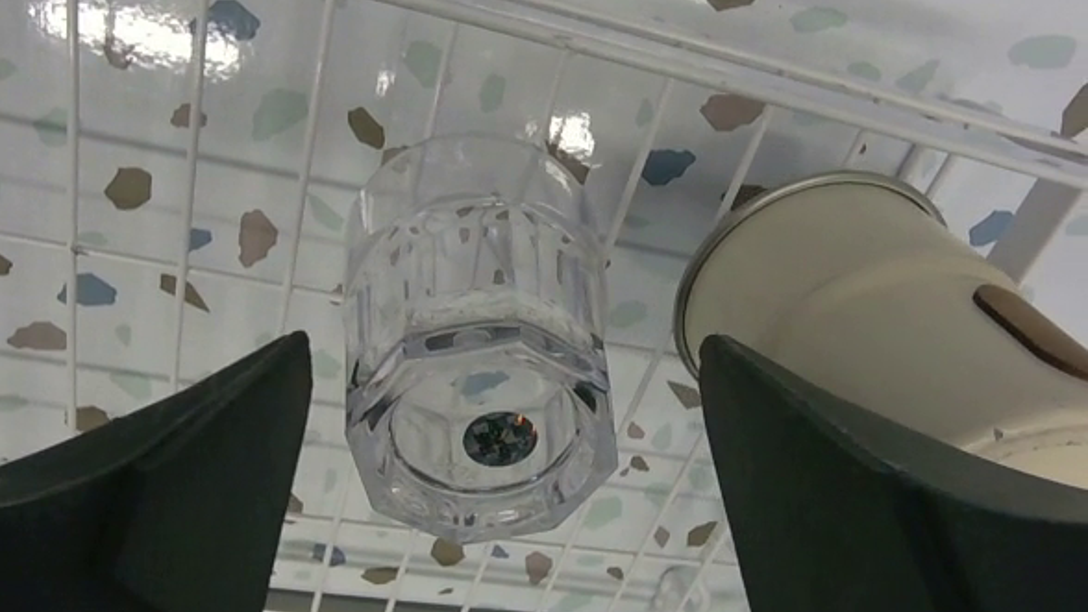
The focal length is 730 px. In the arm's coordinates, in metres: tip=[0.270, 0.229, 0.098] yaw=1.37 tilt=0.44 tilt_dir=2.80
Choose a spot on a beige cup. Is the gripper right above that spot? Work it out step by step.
Beige cup: at (835, 274)
Where the gripper would land: (503, 353)
Gap right in the picture ~ 0.072 m
Gap up in the picture ~ 0.012 m
Picture right, in the arm's axes = (cos(yaw), sin(yaw)) = (cos(1.37), sin(1.37)) = (0.199, 0.980)
Picture up, in the arm's axes = (-sin(yaw), cos(yaw)) = (-0.980, 0.199)
Move = gap right * picture right + gap up * picture up = 0.072 * (0.199, 0.980) + 0.012 * (-0.980, 0.199) = (0.003, 0.073) m
Goal = tip + move = (0.270, 0.229) + (0.003, 0.073) = (0.273, 0.302) m
Length of the move = sqrt(0.003**2 + 0.073**2) = 0.073 m
Lined up (within 0.02 m)? 0.073 >= 0.02, so no
